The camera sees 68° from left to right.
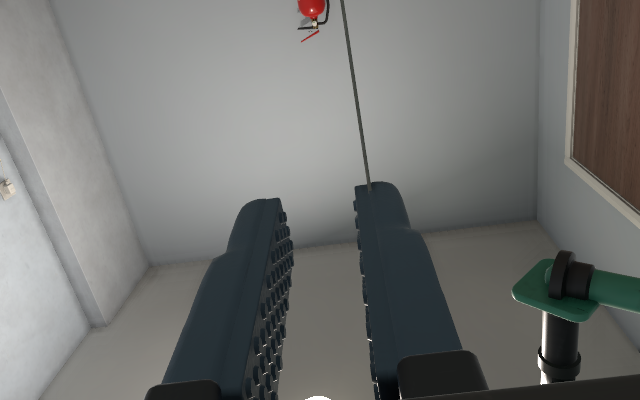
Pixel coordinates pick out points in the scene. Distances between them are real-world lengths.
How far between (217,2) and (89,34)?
0.786 meters

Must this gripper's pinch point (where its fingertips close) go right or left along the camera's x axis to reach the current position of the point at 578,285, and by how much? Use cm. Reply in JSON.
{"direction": "right", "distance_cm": 19.7}

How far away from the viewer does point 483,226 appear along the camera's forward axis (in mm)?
3113

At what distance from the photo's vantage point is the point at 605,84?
77.56 inches

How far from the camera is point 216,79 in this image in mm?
2816

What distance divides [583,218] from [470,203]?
778 mm

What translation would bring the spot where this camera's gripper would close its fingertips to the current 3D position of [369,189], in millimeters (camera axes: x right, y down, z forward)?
(11, -8, -11)

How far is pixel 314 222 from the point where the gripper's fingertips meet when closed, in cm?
306.3

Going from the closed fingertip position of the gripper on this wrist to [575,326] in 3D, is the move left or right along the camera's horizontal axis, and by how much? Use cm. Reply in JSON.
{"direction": "right", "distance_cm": 20.8}

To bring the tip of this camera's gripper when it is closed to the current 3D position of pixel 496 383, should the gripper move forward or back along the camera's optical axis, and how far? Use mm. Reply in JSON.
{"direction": "forward", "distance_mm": 1845}

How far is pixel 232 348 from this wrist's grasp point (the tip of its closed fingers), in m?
0.054

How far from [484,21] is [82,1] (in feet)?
7.351

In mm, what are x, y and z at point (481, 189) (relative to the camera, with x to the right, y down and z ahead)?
(1022, -66, 3010)

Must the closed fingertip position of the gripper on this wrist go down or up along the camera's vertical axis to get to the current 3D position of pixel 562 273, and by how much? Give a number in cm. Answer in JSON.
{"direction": "down", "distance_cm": 5.1}

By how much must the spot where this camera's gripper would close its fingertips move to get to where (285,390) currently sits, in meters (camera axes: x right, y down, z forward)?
(-0.155, 0.848, 2.009)

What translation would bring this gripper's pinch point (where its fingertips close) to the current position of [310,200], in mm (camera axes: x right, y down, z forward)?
(-63, -2, 2992)

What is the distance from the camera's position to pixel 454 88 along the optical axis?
108.49 inches

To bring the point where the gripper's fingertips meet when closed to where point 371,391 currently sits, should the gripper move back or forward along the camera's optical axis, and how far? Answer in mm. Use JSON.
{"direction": "forward", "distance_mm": 1920}

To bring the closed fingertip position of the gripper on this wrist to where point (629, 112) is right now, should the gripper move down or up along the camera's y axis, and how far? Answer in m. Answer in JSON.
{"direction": "up", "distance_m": 0.340}

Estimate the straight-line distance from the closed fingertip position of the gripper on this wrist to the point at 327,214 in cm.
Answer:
303.0
